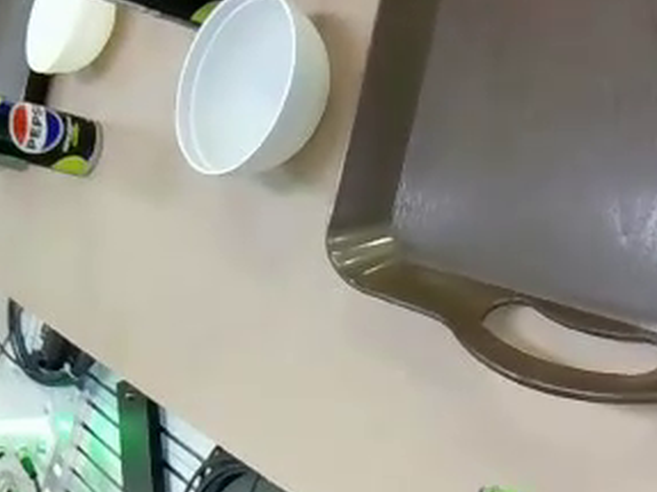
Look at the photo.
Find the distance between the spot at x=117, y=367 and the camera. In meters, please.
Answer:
That's 0.605 meters.
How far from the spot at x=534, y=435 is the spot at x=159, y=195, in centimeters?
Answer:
Roughly 35.6 centimeters in a straight line.
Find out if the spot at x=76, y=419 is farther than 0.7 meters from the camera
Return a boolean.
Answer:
true
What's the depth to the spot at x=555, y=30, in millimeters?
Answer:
The depth is 362 millimeters.
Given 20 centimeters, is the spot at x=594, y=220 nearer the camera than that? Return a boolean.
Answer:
false
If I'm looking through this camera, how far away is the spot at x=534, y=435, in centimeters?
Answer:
34.3 centimeters, roughly.
